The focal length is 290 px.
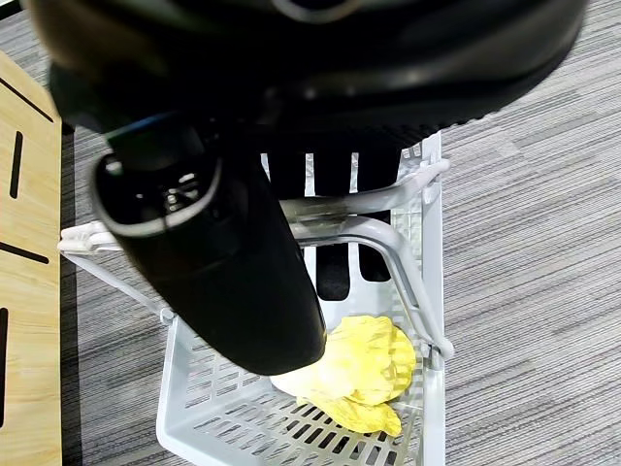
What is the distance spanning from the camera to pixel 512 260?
609mm

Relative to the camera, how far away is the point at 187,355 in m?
0.307

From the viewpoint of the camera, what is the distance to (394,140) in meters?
0.068

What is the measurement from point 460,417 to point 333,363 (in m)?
0.321

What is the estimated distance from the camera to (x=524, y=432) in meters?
0.491

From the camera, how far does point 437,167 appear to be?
15.2 centimetres

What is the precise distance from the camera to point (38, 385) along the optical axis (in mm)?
526

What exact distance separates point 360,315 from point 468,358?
274 millimetres

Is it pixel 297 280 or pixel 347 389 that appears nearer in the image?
pixel 297 280

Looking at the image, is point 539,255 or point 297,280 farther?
point 539,255

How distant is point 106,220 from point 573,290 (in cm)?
76.2

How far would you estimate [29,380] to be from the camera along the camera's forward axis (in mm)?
515

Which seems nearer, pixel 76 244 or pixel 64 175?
pixel 76 244

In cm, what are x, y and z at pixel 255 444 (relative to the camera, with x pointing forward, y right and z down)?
(27.2, -5.1, 18.8)

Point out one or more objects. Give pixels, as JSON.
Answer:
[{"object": "basket handle", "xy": [388, 243]}]

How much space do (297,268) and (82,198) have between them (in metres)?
1.006

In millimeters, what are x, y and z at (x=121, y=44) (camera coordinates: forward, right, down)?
(42, -27, -29)

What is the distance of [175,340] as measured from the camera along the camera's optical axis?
29.8cm
